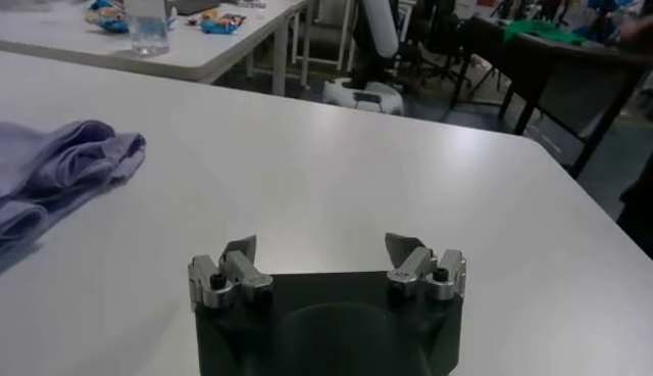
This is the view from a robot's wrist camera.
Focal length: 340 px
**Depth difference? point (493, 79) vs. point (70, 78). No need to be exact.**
3418 mm

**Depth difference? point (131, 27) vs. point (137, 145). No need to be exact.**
281 mm

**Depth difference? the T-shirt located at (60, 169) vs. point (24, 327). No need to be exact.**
87 mm

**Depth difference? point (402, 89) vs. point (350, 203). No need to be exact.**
2972 mm

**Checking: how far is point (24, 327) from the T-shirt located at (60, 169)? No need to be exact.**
142 mm

